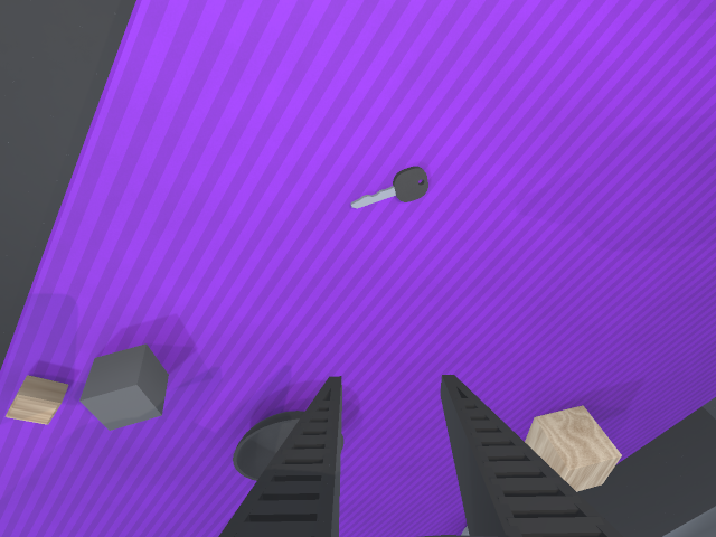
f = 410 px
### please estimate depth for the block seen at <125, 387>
10.0 in or so.

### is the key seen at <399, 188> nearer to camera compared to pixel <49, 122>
Yes.

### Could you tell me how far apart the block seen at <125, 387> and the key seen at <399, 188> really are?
8.2 in

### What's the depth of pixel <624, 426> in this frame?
Estimated at 21.4 in.

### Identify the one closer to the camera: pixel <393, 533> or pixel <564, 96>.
Looks like pixel <564, 96>.

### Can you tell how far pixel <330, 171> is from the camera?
Estimated at 9.4 in.

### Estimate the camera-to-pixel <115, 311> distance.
Estimated at 10.3 in.

